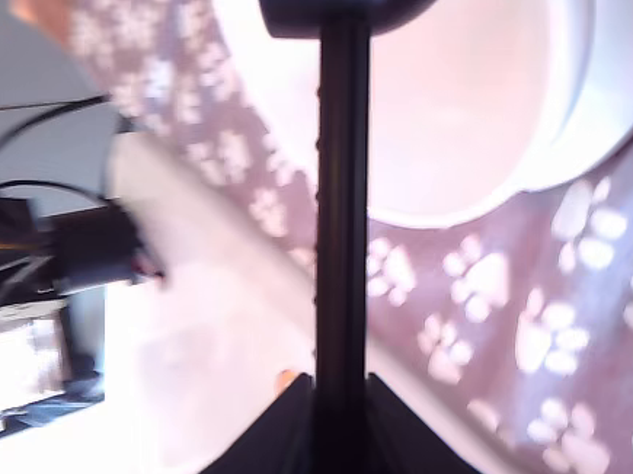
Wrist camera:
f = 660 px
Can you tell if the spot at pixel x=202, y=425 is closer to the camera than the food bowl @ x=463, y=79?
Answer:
Nope
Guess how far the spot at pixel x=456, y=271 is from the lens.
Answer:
27.3 cm
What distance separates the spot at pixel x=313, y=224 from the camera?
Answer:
35.3 cm
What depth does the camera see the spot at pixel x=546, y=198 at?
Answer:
23.2 cm
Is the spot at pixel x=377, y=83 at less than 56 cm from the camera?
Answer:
Yep
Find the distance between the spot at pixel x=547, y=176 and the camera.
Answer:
22.0 cm
